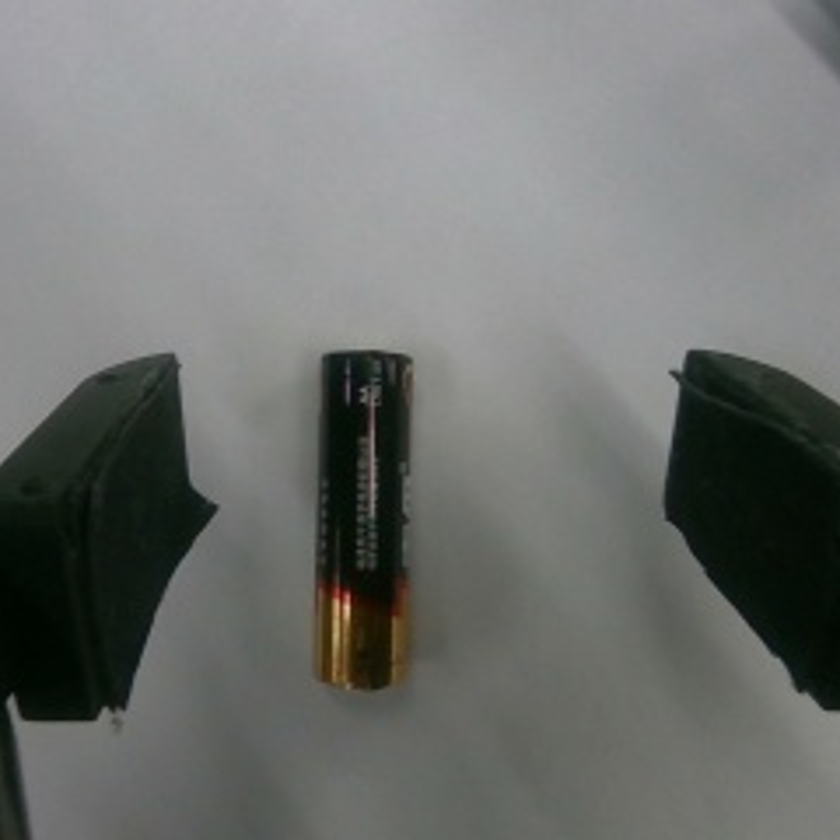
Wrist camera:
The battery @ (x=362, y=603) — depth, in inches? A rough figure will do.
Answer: 4 in
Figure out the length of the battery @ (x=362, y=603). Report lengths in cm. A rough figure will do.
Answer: 5 cm
